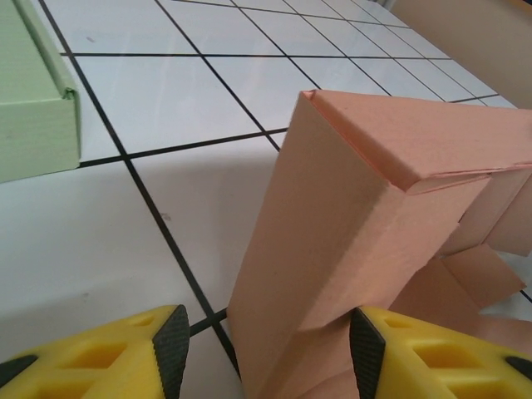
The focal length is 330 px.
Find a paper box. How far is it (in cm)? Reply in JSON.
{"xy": [39, 141], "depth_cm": 14.2}
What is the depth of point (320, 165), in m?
0.08
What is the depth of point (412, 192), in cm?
6.3
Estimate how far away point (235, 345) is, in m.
0.13
